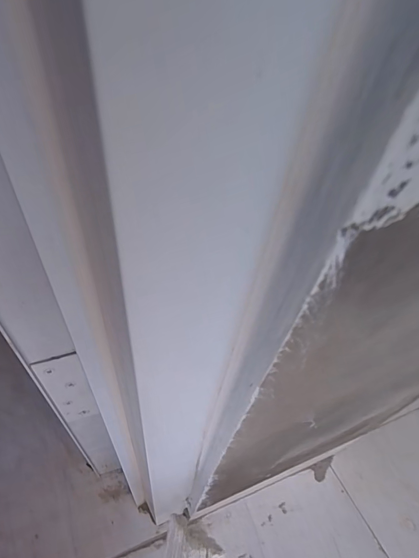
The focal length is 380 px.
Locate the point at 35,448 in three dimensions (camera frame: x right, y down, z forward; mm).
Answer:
(-239, 237, 456)

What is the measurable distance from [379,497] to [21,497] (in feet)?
1.582

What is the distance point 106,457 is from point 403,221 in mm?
420

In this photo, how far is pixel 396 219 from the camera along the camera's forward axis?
7.9 centimetres

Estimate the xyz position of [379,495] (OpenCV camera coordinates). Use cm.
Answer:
(23.4, 30.8, 48.9)

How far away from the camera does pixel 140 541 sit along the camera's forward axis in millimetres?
391

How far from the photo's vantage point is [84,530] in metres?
0.392

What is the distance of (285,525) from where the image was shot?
0.447 m

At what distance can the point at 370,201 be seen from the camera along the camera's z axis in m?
0.071

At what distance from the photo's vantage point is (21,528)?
1.267ft

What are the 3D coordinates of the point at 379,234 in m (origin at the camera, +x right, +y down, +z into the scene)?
(0.031, -0.006, 0.080)

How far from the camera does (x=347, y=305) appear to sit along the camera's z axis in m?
0.104

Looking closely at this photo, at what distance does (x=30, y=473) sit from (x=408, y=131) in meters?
0.532

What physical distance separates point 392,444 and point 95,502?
43.2 centimetres

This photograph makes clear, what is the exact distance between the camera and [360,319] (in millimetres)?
118

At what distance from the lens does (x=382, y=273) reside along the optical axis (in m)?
0.097

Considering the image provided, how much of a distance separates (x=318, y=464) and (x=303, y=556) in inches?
4.93
